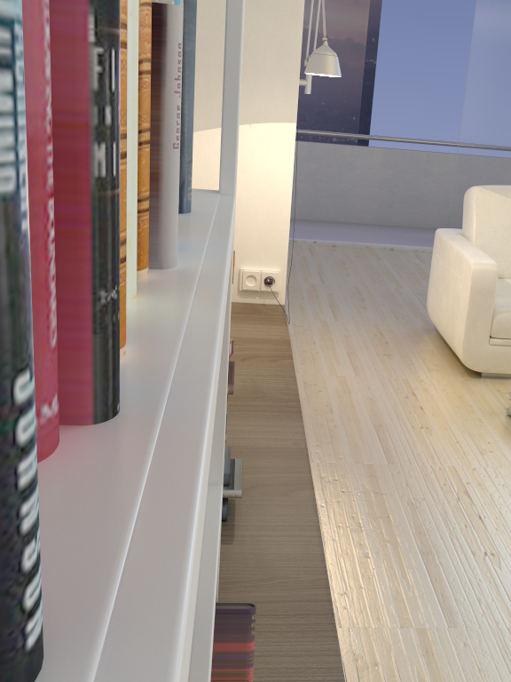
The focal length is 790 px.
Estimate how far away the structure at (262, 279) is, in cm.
407.3
